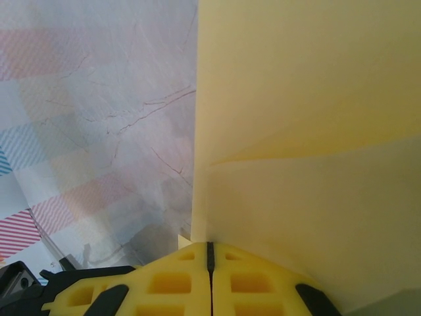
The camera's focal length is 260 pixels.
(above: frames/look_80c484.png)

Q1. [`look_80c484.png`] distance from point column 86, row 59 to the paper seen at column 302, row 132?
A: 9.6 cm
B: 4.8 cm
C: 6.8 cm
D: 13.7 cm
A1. A

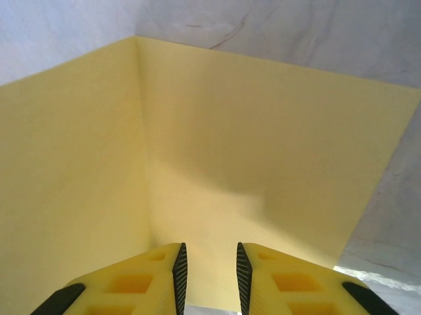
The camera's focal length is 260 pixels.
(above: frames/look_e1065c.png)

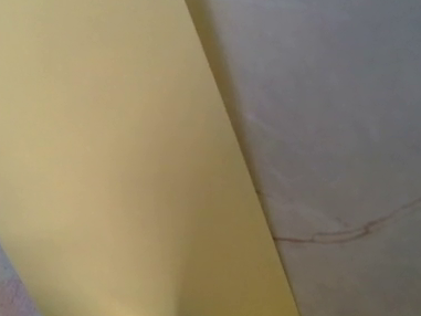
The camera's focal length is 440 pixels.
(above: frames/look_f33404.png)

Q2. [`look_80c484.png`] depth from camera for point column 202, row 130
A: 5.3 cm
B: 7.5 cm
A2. B

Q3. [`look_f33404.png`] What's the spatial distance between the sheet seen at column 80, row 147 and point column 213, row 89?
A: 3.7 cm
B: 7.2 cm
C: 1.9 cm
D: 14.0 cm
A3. A

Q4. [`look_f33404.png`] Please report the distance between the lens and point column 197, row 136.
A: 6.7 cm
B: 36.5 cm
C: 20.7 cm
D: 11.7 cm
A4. A

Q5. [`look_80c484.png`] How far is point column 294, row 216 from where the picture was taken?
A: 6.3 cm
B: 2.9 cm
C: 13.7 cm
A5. A

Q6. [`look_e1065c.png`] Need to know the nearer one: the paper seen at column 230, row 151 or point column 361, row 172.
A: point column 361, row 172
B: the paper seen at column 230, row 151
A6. A

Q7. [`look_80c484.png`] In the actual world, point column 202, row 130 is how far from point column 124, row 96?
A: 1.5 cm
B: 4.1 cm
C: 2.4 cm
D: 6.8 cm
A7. B

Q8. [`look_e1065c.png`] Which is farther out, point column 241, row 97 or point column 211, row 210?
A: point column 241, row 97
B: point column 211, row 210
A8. B

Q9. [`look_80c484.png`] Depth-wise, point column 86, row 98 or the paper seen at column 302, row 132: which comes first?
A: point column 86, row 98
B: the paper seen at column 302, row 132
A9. B

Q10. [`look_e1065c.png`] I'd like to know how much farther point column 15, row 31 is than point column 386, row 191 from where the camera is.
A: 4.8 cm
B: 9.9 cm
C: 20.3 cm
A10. B

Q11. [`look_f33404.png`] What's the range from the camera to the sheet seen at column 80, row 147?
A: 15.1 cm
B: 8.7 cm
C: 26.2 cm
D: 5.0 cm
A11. B

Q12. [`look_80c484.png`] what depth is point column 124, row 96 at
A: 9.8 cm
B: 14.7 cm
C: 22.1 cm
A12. A

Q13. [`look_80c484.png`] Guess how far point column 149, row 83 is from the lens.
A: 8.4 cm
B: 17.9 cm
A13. A

